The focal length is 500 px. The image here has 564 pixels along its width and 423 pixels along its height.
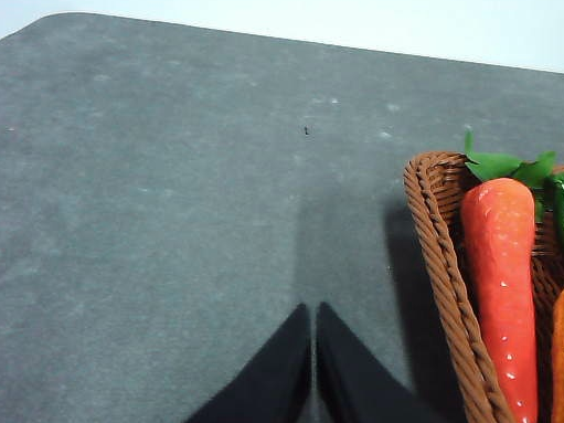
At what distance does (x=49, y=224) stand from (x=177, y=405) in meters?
0.16

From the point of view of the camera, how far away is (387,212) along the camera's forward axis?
378 mm

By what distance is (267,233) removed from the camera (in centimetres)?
34.4

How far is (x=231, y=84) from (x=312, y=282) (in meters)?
0.32

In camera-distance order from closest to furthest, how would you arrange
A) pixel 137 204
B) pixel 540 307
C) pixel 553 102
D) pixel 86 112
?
pixel 540 307
pixel 137 204
pixel 86 112
pixel 553 102

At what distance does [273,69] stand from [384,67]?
0.15m

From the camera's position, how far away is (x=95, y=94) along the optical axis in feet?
1.62

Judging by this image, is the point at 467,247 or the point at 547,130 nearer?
the point at 467,247

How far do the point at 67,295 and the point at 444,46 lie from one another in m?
0.61

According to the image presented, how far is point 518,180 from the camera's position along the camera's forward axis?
1.004 feet

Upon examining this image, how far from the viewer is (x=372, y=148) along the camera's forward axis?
46.1 centimetres

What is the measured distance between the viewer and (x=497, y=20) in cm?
67.5

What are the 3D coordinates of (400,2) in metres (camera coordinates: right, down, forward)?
(0.161, -0.285, 0.669)

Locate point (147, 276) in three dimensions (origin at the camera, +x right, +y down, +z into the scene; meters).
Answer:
(-0.078, 0.038, 0.301)

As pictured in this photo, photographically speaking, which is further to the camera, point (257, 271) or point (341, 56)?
point (341, 56)

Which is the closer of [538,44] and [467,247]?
[467,247]

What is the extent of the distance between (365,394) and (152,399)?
0.589ft

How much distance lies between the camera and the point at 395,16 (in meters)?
0.68

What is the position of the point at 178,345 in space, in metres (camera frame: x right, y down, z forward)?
(-0.052, 0.068, 0.263)

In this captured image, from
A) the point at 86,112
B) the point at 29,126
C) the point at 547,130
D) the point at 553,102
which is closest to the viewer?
the point at 29,126

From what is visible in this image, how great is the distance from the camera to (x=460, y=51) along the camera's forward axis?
2.316 ft

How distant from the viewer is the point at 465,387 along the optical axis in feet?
0.59

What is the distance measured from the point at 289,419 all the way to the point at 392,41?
69.8 centimetres
